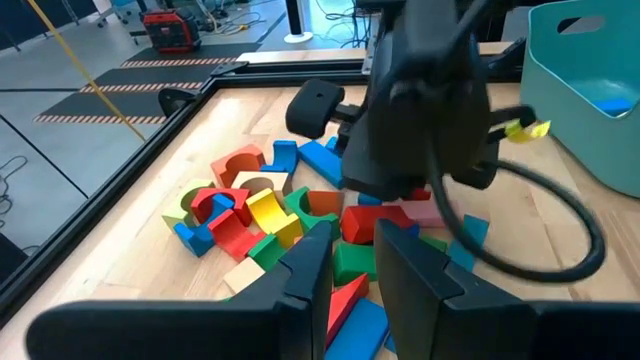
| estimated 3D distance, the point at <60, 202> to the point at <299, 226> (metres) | 2.11 |
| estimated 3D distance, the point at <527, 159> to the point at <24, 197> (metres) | 2.53 |
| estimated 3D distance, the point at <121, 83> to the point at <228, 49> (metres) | 1.11 |
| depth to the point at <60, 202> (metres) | 1.83 |
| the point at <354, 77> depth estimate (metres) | 0.57 |
